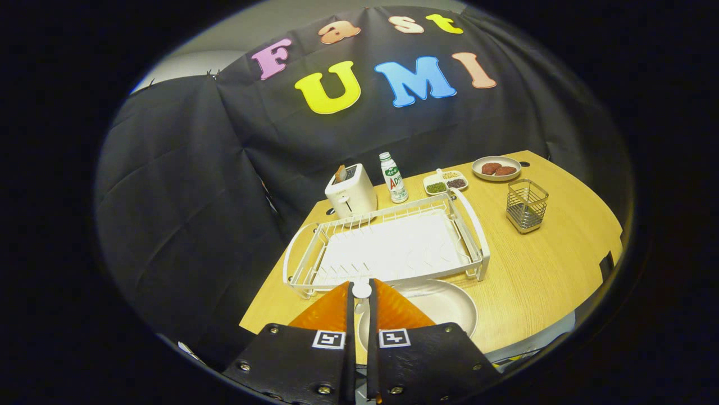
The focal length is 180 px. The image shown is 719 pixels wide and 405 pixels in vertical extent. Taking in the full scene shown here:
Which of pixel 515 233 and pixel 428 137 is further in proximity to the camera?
pixel 428 137

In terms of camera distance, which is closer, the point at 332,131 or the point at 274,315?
the point at 274,315

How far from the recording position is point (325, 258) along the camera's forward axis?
46.9 centimetres

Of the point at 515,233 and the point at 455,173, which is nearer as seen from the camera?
the point at 515,233

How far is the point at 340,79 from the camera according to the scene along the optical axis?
0.67 m

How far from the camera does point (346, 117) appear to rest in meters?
0.77

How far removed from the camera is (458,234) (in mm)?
379

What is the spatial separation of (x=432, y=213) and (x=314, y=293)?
38.6 cm

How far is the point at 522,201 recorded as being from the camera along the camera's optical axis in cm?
26.7

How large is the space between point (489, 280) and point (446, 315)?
10.0cm

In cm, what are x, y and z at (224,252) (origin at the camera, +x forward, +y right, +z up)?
(71.6, -71.1, -24.8)

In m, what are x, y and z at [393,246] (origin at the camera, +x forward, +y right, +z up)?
(0.426, 0.070, -0.099)

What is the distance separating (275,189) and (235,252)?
47.7 cm

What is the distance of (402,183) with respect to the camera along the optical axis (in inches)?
23.49

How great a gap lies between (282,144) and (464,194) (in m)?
0.89

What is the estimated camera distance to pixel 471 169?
0.66 m

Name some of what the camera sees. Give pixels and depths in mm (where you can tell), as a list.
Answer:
- spoon (362, 292)
- bench (539, 275)
- dish rack (387, 247): 426 mm
- plate (444, 306): 240 mm

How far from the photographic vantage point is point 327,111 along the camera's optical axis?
756mm
